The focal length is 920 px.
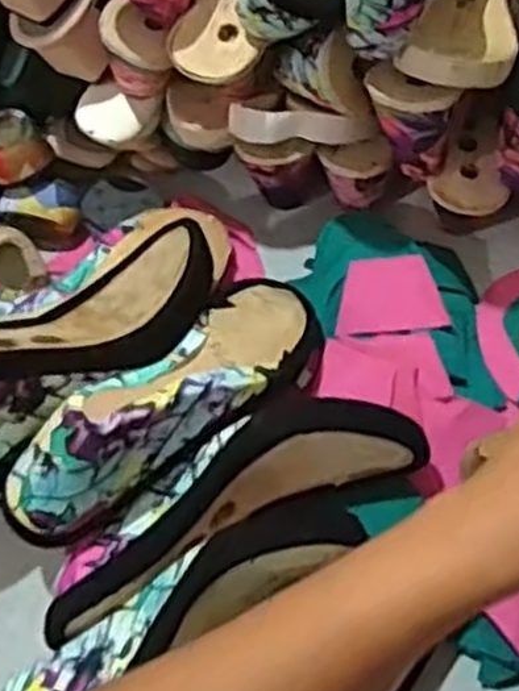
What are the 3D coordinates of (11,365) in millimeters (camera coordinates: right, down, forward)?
(-135, 8, 549)

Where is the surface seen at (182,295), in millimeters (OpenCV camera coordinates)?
(-48, -34, 611)

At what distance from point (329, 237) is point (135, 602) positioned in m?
0.281

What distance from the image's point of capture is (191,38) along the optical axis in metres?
0.609

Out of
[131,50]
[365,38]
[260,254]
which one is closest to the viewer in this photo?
[365,38]

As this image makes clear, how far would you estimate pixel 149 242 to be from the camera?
0.658 meters

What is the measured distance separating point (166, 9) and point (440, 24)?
186 mm

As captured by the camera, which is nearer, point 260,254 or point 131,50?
point 131,50

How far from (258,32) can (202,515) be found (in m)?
0.297

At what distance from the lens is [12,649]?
0.615 meters

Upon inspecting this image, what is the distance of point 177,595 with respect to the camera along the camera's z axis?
1.809ft

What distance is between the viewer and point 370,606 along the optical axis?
13.90 inches

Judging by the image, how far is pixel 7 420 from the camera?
567 mm

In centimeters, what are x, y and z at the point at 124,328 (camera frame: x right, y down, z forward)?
(-8.1, -1.3, 59.3)

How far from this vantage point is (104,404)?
1.800ft

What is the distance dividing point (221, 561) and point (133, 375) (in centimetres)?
11.7

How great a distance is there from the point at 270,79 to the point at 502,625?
394mm

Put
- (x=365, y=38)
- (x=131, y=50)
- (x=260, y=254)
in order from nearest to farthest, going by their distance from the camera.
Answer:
(x=365, y=38) → (x=131, y=50) → (x=260, y=254)

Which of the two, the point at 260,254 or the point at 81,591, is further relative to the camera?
the point at 260,254

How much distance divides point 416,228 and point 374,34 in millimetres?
224

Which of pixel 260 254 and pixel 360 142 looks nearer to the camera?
pixel 360 142

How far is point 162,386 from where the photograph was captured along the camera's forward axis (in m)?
0.572

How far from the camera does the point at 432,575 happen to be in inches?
13.80
